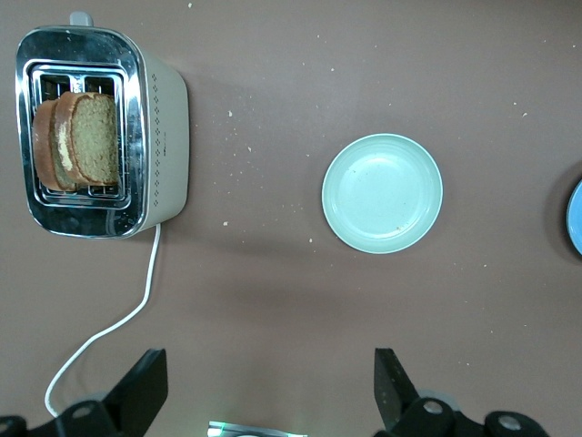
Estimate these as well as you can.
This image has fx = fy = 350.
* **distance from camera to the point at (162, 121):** 46.0 cm
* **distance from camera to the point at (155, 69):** 44.5 cm
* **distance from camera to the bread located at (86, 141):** 39.4 cm
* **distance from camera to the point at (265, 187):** 60.2 cm
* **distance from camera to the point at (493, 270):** 61.9 cm
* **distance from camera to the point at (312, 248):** 61.9 cm
